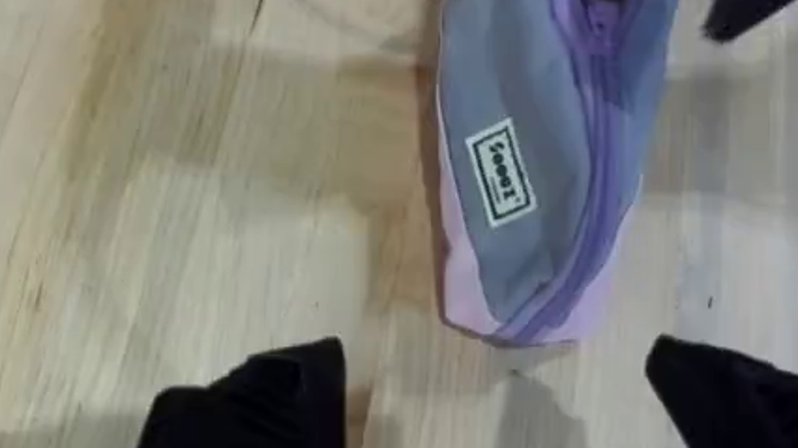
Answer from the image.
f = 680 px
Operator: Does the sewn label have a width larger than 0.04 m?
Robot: No.
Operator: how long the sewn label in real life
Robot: 0.040 m.
